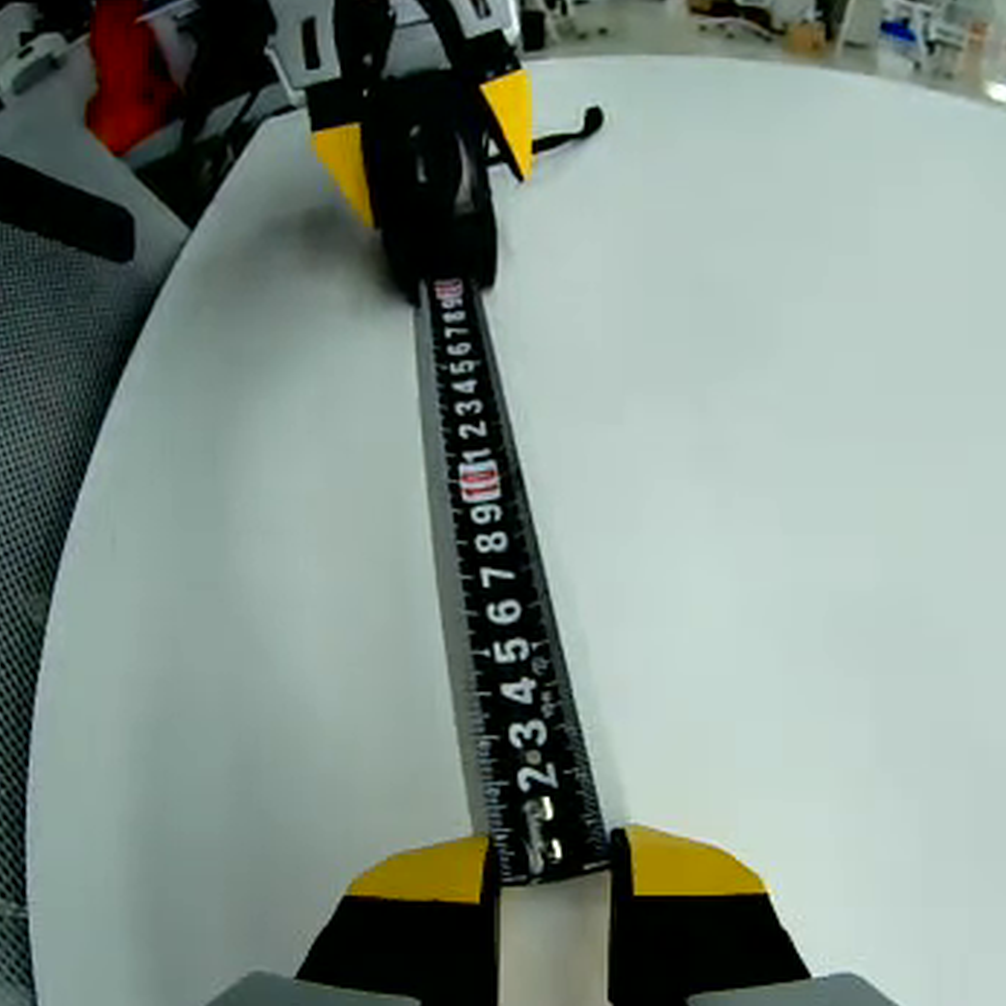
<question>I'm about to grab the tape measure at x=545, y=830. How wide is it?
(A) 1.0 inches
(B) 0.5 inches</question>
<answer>(A) 1.0 inches</answer>
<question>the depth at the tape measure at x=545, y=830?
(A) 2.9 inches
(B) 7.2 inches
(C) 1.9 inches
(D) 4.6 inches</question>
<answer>(D) 4.6 inches</answer>
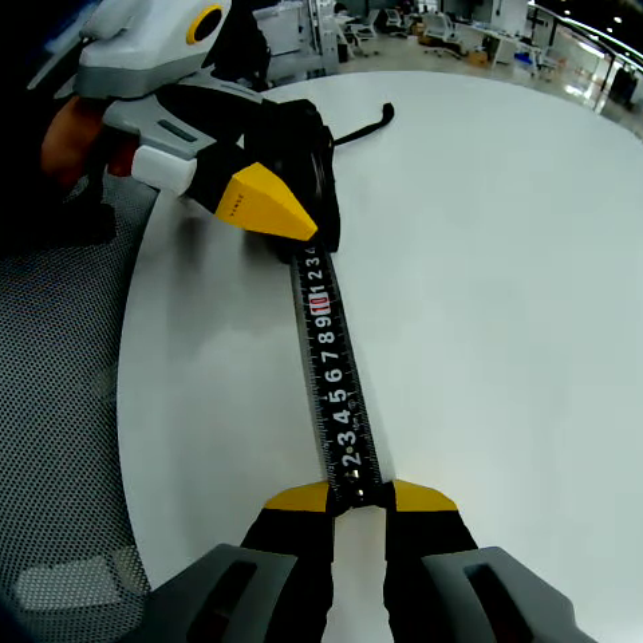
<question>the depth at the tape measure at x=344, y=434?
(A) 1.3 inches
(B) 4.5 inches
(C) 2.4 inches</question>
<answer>(B) 4.5 inches</answer>
